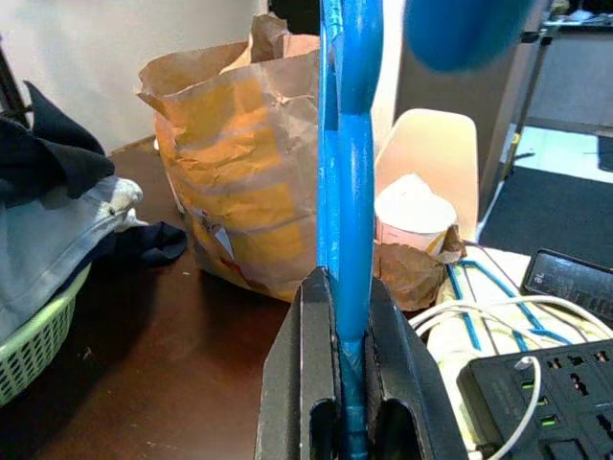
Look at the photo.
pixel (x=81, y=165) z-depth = 353 millimetres.
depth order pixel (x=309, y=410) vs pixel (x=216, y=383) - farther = Pixel (x=216, y=383).
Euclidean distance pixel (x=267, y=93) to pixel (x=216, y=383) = 274 millimetres.
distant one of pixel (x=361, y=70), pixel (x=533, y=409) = Pixel (x=533, y=409).
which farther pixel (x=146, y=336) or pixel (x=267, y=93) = Pixel (x=146, y=336).
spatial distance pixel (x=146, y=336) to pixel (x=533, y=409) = 371 millimetres.
